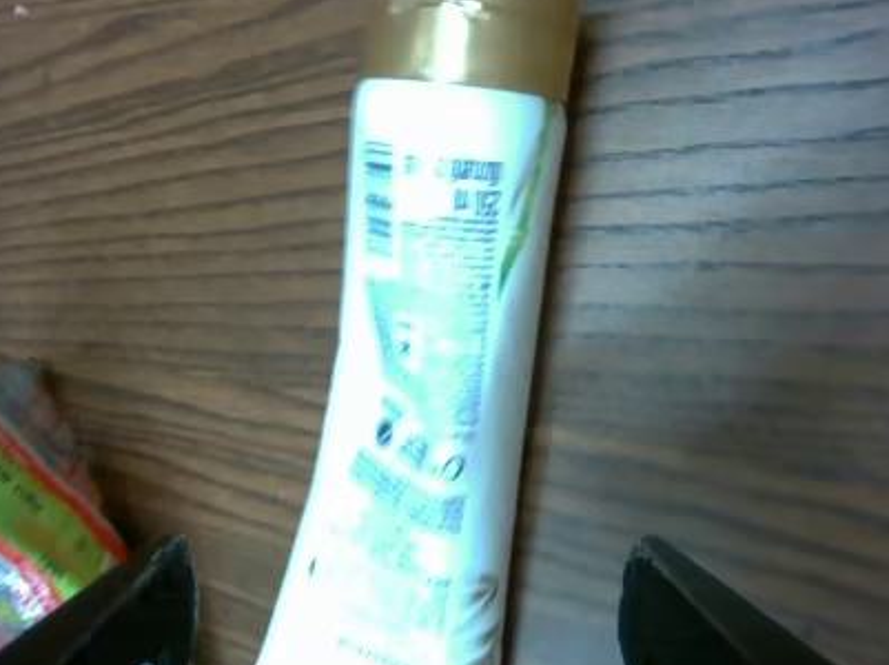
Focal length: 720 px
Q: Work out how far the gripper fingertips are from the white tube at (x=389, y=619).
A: approx. 98 millimeters
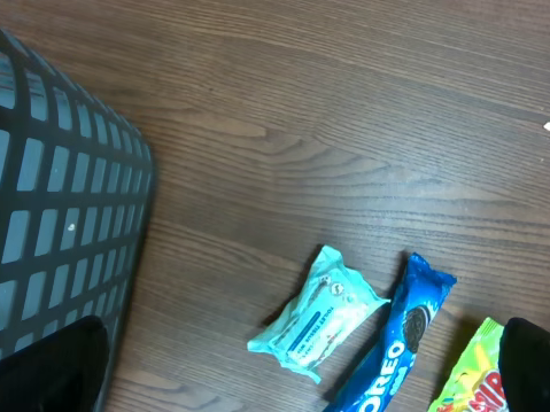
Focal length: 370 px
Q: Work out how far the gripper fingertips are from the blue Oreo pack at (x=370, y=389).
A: approx. 289 millimeters
